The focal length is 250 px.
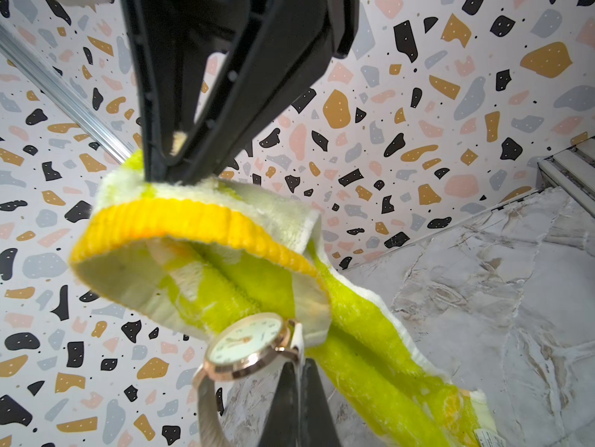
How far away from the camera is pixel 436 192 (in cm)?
54.5

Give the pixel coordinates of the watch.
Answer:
(251, 344)

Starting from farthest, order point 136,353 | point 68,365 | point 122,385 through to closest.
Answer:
point 136,353 → point 122,385 → point 68,365

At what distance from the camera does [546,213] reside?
1.298 feet

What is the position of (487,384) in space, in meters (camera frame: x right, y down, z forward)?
(0.224, 0.179, 0.292)

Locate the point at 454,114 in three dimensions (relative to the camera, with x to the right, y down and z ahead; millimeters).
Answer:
(283, -183, 463)

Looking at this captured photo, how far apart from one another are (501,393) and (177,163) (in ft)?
1.28

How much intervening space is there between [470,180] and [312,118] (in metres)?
0.34

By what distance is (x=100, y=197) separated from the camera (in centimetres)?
8.4

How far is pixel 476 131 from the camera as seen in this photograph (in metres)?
0.47

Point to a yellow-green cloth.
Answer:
[362,364]

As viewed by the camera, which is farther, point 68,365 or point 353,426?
point 68,365

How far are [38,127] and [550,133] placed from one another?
1.01 meters

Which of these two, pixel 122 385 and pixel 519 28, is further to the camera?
pixel 122 385

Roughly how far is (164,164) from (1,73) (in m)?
0.79

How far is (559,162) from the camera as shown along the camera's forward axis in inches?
17.41

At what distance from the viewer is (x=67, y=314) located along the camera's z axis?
1.525 feet

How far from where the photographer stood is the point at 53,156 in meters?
0.55

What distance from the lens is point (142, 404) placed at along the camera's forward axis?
49.0cm
